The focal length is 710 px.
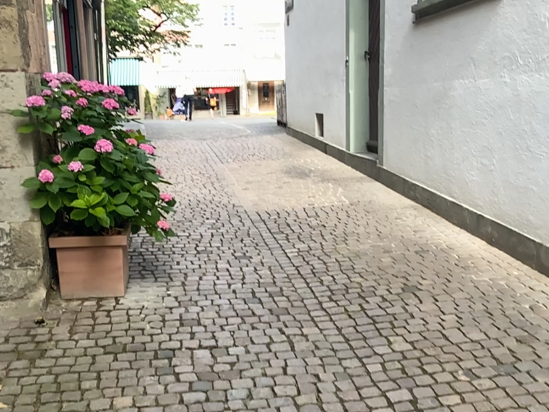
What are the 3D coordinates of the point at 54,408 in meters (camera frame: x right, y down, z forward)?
(-0.91, 0.84, 2.93)

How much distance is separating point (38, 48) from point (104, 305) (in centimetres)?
152

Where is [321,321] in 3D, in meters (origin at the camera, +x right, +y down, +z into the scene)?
(0.26, 0.64, 3.90)

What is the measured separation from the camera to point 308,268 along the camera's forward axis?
16.0 feet

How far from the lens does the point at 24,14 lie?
393cm

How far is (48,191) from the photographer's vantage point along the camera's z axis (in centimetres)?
398

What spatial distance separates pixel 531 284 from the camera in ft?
14.4

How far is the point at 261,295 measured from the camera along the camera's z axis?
171 inches

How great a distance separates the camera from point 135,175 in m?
4.24

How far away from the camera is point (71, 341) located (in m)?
3.62

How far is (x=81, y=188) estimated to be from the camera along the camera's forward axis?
3977 mm

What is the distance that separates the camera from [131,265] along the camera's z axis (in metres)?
4.94

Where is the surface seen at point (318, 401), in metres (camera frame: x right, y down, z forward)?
(0.19, 0.84, 3.00)
